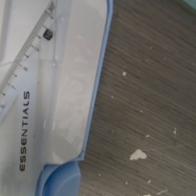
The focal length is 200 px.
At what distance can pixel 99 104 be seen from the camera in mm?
119

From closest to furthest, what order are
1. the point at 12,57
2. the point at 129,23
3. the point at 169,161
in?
the point at 12,57 → the point at 129,23 → the point at 169,161

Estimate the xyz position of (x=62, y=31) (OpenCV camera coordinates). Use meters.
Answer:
(-0.016, -0.027, 0.087)

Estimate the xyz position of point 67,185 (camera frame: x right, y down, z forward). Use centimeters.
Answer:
(-1.5, 3.9, 9.9)

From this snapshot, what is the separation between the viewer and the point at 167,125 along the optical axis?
136 mm

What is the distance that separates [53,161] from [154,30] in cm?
8.6

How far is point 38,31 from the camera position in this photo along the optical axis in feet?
0.277

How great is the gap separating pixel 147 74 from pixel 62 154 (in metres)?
0.065

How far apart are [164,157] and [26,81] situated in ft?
0.322

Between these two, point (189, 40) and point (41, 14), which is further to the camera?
point (189, 40)

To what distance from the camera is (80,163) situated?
122 millimetres

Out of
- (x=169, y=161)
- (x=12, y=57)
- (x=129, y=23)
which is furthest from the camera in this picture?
(x=169, y=161)

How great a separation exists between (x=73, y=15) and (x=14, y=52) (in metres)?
0.030

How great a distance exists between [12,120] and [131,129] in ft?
0.233

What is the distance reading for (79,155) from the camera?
0.103 metres

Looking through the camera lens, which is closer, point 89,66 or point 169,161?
point 89,66

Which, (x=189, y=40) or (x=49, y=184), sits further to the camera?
(x=189, y=40)

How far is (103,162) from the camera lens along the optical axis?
0.127 meters

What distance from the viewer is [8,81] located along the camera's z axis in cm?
8.4

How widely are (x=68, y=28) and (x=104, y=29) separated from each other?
1.6cm

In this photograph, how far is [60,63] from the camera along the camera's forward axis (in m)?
0.089

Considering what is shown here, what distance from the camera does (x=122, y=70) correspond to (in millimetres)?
120

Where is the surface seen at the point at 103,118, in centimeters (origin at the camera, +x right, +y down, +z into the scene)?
(0.2, 1.1, 12.2)
